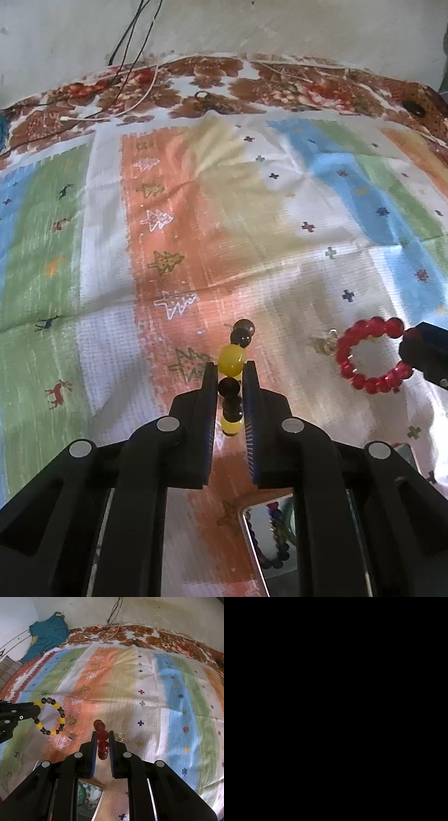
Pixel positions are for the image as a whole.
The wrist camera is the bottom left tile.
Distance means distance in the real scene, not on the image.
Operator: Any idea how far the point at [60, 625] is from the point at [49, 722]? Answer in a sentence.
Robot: My estimate is 38.0 in.
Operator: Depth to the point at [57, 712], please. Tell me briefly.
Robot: 11.4 in from the camera.
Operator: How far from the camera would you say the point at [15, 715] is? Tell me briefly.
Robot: Depth: 3.3 in.
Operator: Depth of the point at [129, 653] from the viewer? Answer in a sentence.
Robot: The camera is 18.3 in from the point at [129, 653].
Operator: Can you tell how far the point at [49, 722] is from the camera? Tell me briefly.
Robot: Depth: 10.6 in.
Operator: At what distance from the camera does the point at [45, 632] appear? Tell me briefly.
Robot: About 24.4 in from the camera.
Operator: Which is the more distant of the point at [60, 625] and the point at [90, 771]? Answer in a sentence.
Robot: The point at [60, 625] is the farther one.
